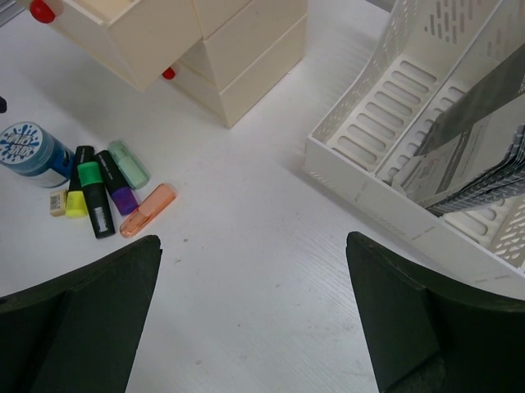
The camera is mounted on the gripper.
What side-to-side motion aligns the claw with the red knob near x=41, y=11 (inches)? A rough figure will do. 7 inches left
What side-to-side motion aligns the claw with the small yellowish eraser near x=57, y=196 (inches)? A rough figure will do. 11 inches left
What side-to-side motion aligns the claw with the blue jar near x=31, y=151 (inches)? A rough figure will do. 11 inches left
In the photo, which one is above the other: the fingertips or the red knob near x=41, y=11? the red knob near x=41, y=11
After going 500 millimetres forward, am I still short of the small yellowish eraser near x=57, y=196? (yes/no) no
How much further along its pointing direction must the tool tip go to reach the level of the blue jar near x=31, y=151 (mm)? 215 millimetres
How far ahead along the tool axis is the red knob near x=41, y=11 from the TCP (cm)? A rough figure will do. 23 centimetres
